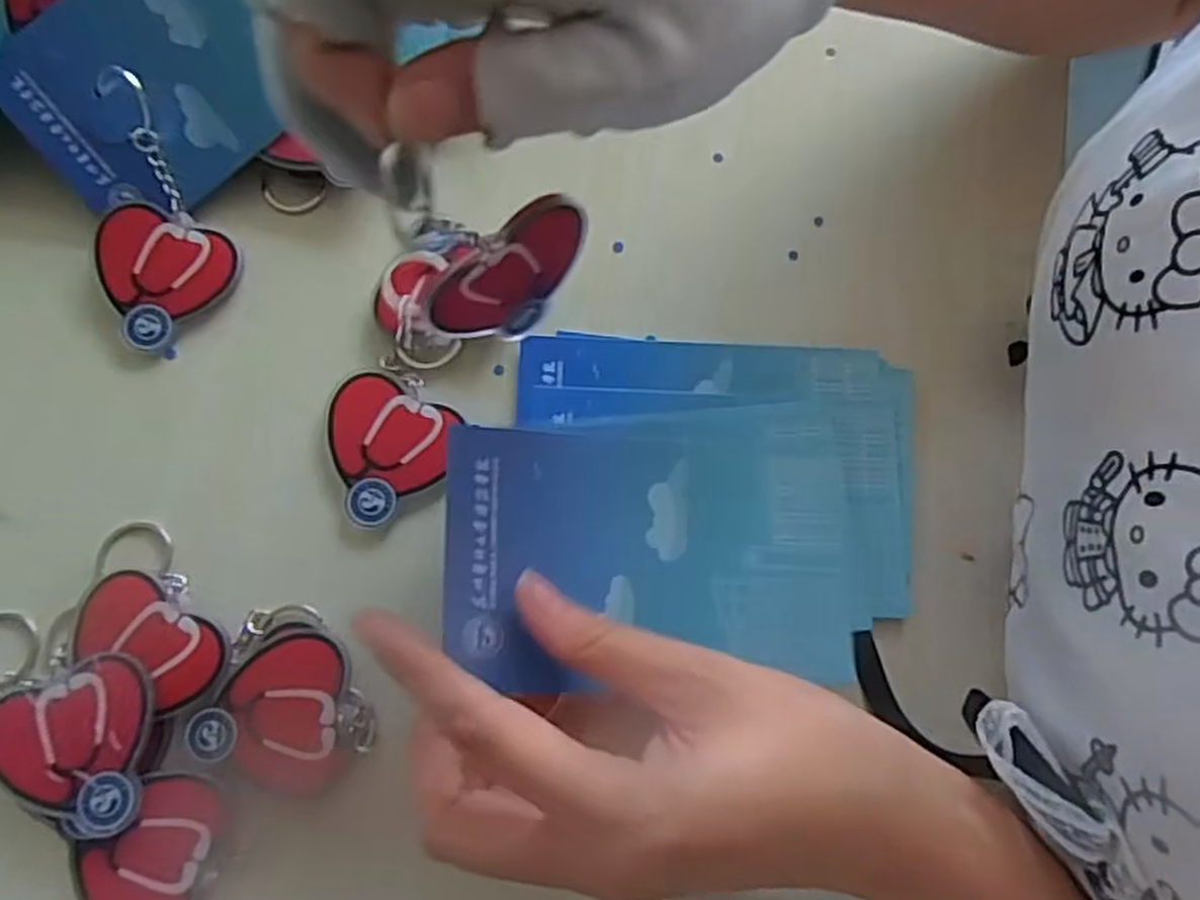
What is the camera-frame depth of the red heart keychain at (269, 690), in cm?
25.8
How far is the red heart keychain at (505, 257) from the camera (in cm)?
23.4
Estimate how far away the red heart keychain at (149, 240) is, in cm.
29.4
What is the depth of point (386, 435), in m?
0.28
